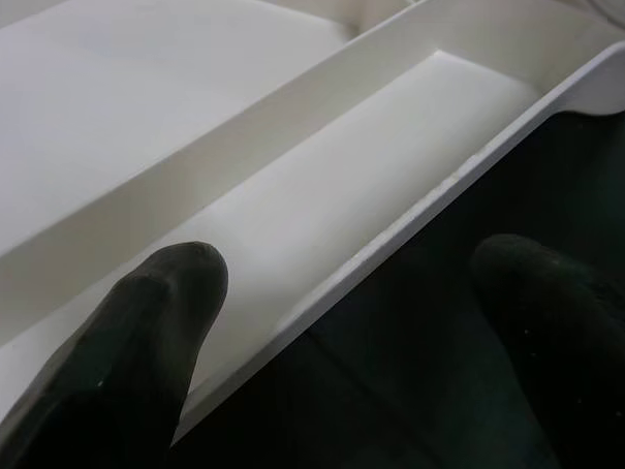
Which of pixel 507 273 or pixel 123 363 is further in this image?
pixel 507 273

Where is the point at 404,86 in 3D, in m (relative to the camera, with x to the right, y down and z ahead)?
(0.047, -0.075, 0.211)

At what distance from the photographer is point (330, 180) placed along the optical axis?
0.178 meters

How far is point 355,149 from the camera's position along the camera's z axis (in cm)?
18.8

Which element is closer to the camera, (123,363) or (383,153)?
(123,363)

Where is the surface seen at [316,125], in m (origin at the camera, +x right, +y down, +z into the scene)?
(0.002, -0.049, 0.189)

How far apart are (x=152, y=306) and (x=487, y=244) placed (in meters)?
0.072

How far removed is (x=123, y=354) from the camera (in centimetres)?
6.1

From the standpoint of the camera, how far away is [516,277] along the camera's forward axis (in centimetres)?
8.6

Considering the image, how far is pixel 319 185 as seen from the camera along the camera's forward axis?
17.6 centimetres

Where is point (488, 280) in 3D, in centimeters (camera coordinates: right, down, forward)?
(3.8, 1.0, 9.1)

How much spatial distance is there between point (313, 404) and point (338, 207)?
2.99 inches

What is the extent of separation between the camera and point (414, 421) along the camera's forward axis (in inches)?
4.84

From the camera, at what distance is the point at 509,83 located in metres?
0.205

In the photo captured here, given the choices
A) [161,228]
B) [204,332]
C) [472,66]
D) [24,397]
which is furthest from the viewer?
[472,66]

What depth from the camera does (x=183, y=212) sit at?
0.527ft

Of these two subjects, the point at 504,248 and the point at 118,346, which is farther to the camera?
the point at 504,248

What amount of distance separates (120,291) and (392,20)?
0.584 feet

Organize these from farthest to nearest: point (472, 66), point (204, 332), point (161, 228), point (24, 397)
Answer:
1. point (472, 66)
2. point (161, 228)
3. point (204, 332)
4. point (24, 397)

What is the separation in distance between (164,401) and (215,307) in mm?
28

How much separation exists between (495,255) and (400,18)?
0.146m

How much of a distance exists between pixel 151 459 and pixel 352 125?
0.163 meters

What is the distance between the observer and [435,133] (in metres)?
0.192
